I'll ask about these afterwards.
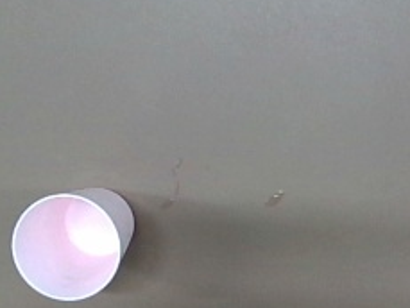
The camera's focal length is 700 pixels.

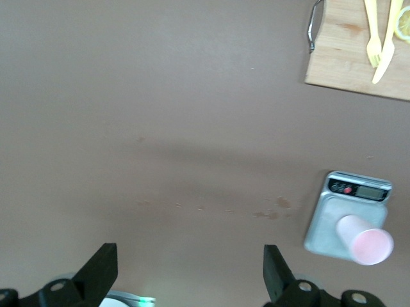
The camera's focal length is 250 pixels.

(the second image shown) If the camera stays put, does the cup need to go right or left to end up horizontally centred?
left

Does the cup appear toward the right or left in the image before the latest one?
left

